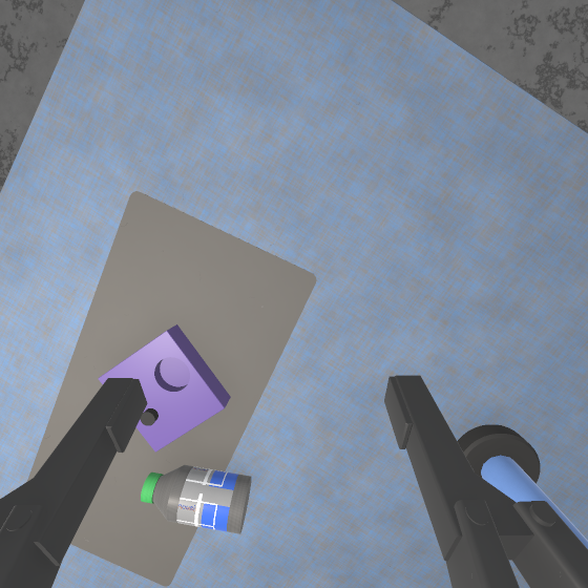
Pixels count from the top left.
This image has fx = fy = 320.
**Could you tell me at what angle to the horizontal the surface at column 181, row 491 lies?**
Approximately 45 deg

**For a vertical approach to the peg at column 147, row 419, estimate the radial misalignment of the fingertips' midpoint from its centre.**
Approximately 214 millimeters

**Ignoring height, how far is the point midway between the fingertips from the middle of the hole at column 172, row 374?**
Approximately 163 millimeters

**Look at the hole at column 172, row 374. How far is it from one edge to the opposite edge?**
Approximately 40 millimeters

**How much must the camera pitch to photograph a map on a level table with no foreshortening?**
Approximately 9 deg

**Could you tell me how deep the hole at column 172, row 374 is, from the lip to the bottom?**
Approximately 13 millimeters

